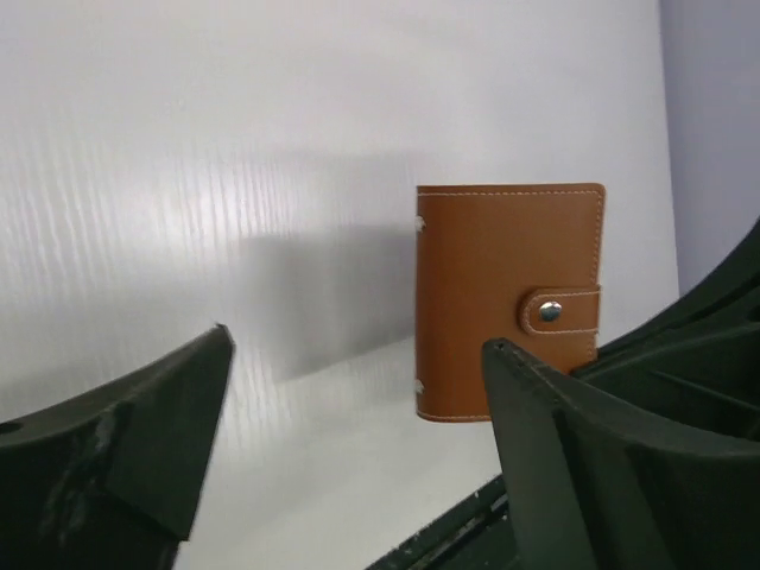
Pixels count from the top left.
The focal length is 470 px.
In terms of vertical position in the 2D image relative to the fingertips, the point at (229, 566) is further down.
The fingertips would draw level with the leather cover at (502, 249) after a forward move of 2.0 inches.
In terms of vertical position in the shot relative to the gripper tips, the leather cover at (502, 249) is further up.
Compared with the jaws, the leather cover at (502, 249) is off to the right.
